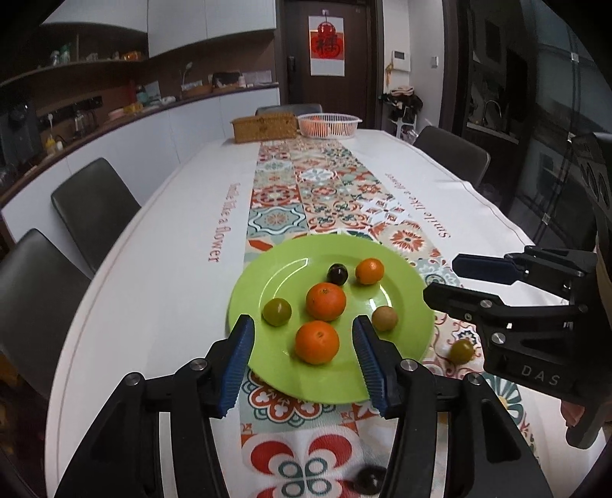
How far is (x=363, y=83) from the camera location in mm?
1795

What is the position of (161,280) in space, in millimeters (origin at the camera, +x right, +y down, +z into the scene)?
(-207, 29, 298)

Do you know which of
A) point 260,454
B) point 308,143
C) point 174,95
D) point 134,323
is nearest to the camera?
point 260,454

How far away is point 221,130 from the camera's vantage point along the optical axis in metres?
1.588

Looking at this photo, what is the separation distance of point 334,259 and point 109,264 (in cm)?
40.0

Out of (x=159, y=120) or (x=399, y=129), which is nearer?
(x=159, y=120)

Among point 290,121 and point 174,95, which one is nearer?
point 290,121

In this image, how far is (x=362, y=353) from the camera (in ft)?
0.333

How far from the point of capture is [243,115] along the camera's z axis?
1539 mm

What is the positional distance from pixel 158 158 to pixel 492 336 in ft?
5.851

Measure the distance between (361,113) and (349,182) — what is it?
205.9 centimetres

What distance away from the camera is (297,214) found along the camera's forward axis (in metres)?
0.407

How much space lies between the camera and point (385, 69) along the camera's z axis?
61.11 inches

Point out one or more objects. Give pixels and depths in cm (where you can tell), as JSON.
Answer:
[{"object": "dark plum", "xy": [369, 479]}, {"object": "wicker box", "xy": [264, 128], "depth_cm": 81.5}, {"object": "green fruit", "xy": [276, 311], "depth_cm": 22.7}, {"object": "green plate", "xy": [411, 337], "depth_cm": 20.7}, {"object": "brownish fruit", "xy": [384, 318], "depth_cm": 21.5}, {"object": "white basket", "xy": [329, 125], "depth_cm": 81.1}]

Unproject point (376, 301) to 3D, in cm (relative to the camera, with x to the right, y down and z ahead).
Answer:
(8.4, 4.6, 25.6)

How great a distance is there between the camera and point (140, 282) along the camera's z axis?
0.296 m

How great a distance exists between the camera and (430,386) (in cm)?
6.4

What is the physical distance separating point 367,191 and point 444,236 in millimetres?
192
